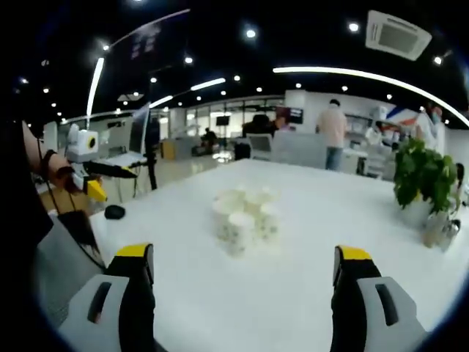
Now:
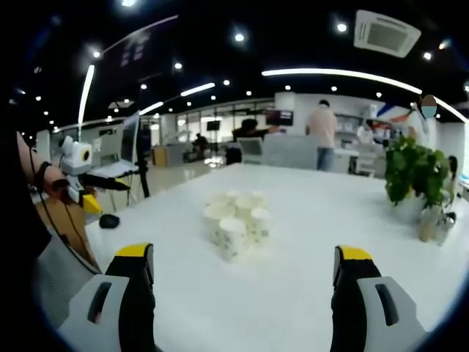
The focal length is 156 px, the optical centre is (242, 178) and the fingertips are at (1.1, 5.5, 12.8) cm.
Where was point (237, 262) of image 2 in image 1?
[243, 258]
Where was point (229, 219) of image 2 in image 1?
[238, 214]
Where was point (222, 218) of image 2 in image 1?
[231, 212]
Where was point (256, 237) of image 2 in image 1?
[265, 234]
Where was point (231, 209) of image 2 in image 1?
[241, 204]
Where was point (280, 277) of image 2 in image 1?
[287, 275]
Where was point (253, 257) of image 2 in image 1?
[260, 253]
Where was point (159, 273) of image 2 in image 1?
[160, 272]
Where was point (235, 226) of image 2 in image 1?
[244, 222]
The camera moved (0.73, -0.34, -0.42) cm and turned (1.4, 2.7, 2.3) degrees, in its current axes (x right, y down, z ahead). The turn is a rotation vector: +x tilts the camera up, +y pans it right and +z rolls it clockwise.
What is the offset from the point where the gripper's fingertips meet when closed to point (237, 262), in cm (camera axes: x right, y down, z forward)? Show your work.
Same point in image 1: (243, 258)
Lens distortion: small
Corrected for the turn = (243, 258) rotated by (-1.4, -2.7, -2.3) degrees = (239, 263)
Disparity in x = 239 − 237 = 2 px, too small to triangulate
Estimated depth ≈ 29.7 cm
Right of the camera ≈ -1.2 cm
Down from the camera ≈ 18.0 cm
From the fingertips = (right, down, depth) − fingertips = (-1.2, 18.0, 29.7) − (1.1, 5.5, 12.8) = (-2.3, 12.5, 16.9) cm
Would closing now pinch that exact spot? no
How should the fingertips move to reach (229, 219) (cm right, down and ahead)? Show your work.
Same point in image 1: (238, 214)
Lens distortion: small
Corrected for the turn = (238, 214) rotated by (-1.4, -2.7, -2.3) degrees = (232, 218)
Disparity in x = 232 − 229 = 3 px, too small to triangulate
Estimated depth ≈ 32.0 cm
Right of the camera ≈ -2.7 cm
Down from the camera ≈ 8.7 cm
From the fingertips = (right, down, depth) − fingertips = (-2.7, 8.7, 32.0) − (1.1, 5.5, 12.8) = (-3.8, 3.2, 19.2) cm
Would closing now pinch that exact spot? no
